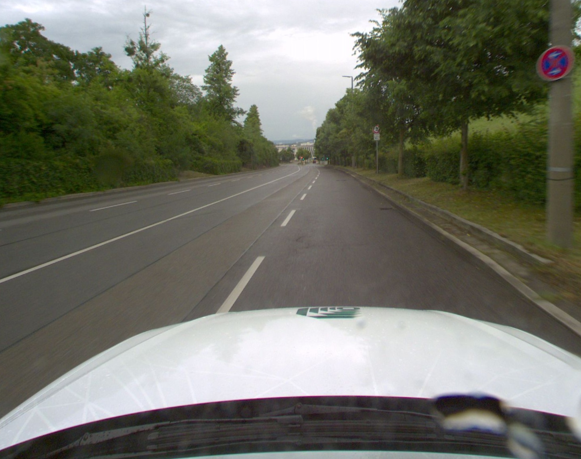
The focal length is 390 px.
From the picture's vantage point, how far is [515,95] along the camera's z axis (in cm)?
867

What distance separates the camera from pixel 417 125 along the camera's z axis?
1999 centimetres

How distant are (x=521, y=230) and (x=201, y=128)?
126 feet

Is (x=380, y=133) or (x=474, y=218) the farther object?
(x=380, y=133)

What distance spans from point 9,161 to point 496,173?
16.5m

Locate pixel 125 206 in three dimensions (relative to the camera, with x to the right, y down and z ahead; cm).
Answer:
(-565, -89, 1412)

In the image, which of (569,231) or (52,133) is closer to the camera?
(569,231)

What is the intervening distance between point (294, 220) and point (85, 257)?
4.77 m

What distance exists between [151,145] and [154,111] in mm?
9290

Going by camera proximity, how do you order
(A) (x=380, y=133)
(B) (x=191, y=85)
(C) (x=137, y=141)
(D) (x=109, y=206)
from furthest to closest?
(B) (x=191, y=85) > (A) (x=380, y=133) > (C) (x=137, y=141) > (D) (x=109, y=206)

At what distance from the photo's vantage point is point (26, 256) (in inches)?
270

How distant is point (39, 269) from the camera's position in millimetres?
6095

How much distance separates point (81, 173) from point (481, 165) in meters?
17.2

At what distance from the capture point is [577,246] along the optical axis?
4.83 meters

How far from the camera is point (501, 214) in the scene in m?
7.34

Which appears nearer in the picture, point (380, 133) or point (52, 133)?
point (52, 133)

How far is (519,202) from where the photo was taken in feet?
27.2

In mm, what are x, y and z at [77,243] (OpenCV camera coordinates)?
(-3947, 199, 7836)

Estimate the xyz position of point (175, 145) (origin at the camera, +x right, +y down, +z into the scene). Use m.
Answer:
(-9.18, -6.77, 31.61)

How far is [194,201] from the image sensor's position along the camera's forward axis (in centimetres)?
1517

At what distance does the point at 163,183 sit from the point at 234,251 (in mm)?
21043

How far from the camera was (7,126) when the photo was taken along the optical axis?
1507 cm

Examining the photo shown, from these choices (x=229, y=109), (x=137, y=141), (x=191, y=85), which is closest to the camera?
(x=137, y=141)
